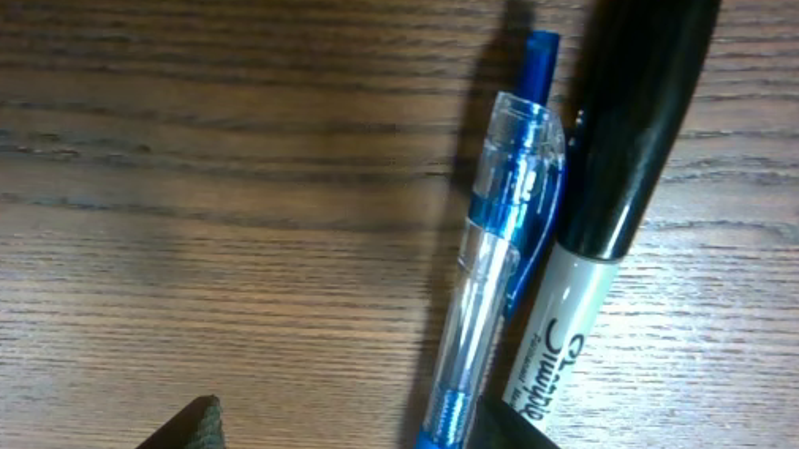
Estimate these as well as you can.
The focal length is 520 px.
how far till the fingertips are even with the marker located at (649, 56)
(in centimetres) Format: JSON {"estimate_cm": 1.1}
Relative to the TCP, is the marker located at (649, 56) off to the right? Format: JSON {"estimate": true}
